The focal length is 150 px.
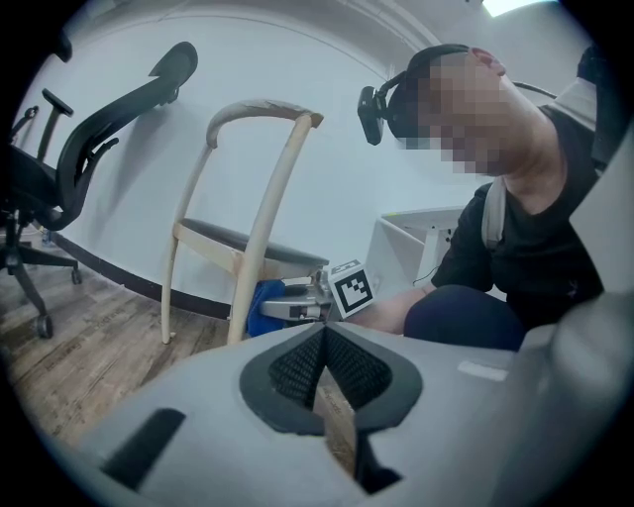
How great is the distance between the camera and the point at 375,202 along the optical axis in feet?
2.890

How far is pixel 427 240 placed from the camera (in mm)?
652

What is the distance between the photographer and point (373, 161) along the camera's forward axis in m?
0.857

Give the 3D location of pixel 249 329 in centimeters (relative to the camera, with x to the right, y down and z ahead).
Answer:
(-11.5, 12.6, 21.6)

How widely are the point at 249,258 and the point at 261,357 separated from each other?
17.6 centimetres

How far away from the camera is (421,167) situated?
1043 millimetres

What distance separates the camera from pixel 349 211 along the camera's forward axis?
2.682 feet

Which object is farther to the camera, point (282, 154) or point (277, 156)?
point (277, 156)

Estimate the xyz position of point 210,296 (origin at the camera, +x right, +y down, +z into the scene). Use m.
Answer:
(-0.507, 0.207, 0.590)

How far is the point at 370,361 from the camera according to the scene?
0.211 ft

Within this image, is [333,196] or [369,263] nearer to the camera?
[333,196]

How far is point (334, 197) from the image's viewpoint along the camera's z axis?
0.778 meters

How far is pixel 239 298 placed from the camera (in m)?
0.212

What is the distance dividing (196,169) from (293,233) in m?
0.476

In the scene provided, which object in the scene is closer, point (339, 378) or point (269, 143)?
point (339, 378)

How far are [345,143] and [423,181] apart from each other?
30.97 inches

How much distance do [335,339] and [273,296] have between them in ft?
0.541
